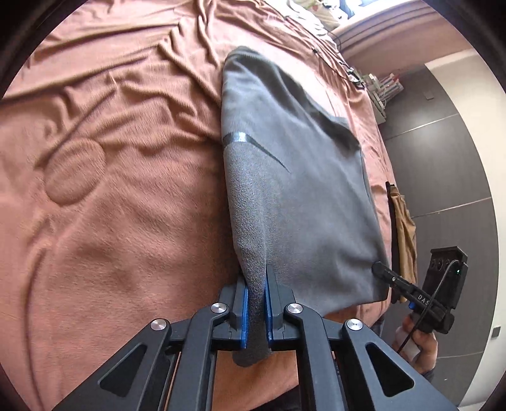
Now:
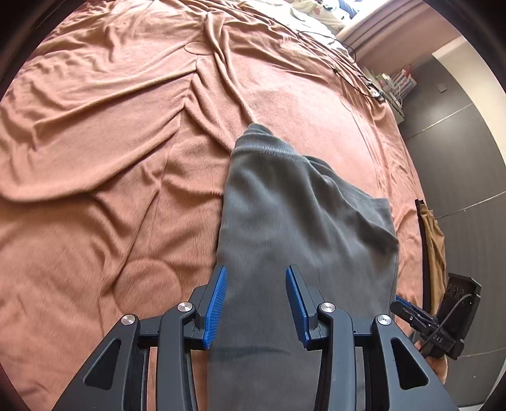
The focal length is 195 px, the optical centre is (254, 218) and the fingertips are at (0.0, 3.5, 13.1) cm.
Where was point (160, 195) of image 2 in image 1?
[115, 93]
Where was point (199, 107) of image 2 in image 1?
[171, 46]
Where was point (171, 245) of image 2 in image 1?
[108, 128]
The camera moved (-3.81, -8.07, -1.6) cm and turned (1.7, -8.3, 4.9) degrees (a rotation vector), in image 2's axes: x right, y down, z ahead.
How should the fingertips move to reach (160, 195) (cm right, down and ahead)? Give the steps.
In image 1: (115, 93)
Lens distortion: too large to triangulate
Depth ≈ 15.2 cm
Right of the camera ≈ -8.0 cm
Down from the camera ≈ -2.0 cm
From the fingertips = (right, down, depth) - fingertips = (-8.0, -2.0, 15.2) - (0.0, 3.5, 13.1) = (-8.0, -5.5, 2.1) cm
If I closed now, would that point be between the fingertips? no
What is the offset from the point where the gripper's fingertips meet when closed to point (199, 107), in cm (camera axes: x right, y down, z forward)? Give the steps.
In image 1: (171, 46)
Lens distortion: too large to triangulate
Depth ≈ 19.6 cm
Right of the camera ≈ -6.5 cm
Down from the camera ≈ -13.1 cm
From the fingertips = (right, down, depth) - fingertips = (-6.5, -13.1, 19.6) - (0.0, 3.5, 13.1) = (-6.5, -16.6, 6.5) cm
If I closed now, would that point be between the fingertips? no
